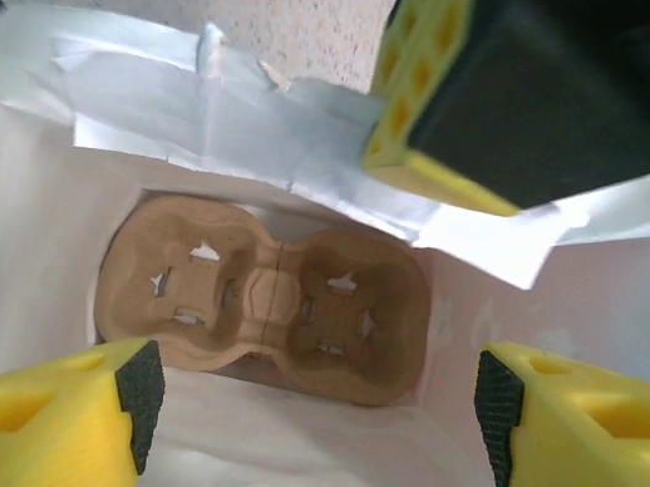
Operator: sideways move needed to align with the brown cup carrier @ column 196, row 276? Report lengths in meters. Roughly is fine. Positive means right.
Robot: -0.08
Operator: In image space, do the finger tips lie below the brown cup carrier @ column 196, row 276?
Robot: yes
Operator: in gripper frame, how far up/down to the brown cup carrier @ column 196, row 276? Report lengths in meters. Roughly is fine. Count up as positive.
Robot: -0.13
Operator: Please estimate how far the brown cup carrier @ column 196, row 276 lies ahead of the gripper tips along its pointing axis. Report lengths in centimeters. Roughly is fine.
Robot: 19
